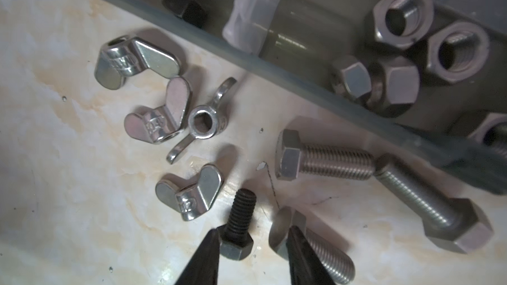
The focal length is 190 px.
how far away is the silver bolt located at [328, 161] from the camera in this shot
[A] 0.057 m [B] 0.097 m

B

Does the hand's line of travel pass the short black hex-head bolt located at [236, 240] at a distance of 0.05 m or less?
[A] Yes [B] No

A

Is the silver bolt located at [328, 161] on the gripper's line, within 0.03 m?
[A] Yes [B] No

B

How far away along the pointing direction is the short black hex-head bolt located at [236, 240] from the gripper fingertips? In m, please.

0.012 m

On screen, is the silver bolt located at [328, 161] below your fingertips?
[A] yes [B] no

B

